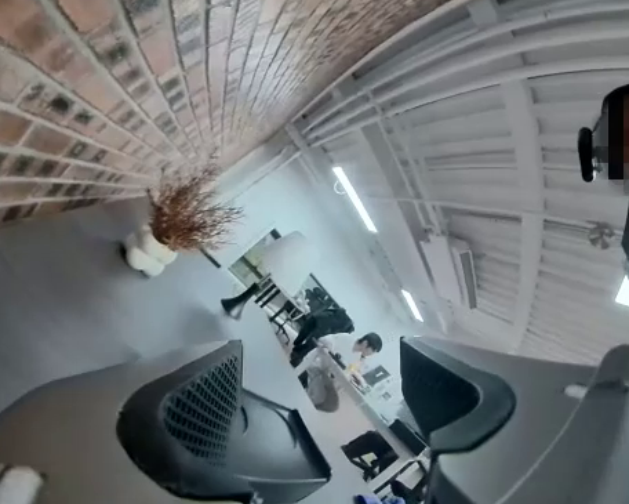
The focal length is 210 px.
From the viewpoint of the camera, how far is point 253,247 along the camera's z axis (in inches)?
155.24

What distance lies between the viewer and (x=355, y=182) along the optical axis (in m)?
3.467

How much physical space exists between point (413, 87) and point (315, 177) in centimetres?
239.0

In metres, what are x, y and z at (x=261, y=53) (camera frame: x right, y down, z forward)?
(-0.161, -0.578, 0.448)

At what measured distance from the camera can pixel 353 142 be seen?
279.6 centimetres

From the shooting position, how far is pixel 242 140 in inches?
66.00

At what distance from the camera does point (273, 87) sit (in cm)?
83.7

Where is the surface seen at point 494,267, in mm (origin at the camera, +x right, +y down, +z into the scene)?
(2463, 257, 2337)

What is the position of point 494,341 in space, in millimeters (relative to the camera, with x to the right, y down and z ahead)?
(3695, 1951, 3375)

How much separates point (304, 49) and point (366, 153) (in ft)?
7.878

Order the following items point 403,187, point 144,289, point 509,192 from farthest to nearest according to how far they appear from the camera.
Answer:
1. point 403,187
2. point 509,192
3. point 144,289

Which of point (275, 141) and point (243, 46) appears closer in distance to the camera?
point (243, 46)

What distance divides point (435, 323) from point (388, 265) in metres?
1.861

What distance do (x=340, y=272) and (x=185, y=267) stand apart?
4.002 metres

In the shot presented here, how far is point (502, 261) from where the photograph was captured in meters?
2.159

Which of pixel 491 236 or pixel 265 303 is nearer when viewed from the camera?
pixel 491 236

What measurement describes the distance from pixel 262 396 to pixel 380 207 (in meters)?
3.335

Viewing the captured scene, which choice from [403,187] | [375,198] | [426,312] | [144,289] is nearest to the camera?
[144,289]

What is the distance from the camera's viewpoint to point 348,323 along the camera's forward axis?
96.73 inches

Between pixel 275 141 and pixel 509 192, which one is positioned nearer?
pixel 509 192

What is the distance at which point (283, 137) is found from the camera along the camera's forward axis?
3.339 meters

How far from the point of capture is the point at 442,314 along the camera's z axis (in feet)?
12.928

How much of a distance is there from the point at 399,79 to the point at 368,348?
2.579 m
